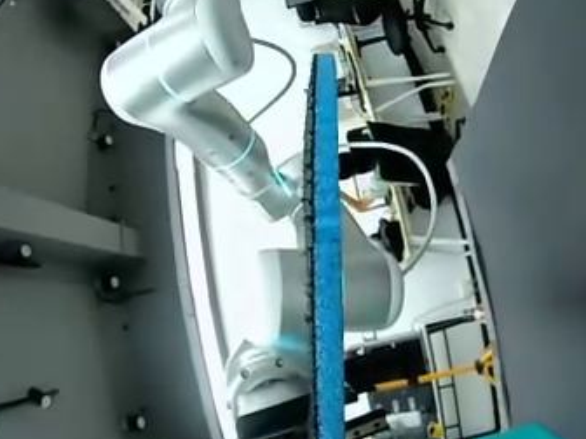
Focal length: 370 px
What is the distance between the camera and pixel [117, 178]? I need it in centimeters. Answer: 350.9 centimeters
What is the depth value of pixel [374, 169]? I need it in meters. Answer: 2.276 meters
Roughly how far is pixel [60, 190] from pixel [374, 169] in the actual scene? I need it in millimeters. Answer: 2529 millimeters
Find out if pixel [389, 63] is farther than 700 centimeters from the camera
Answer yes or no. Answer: no
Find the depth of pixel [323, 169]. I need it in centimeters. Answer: 8.6 centimeters
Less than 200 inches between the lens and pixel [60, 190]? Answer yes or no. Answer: yes
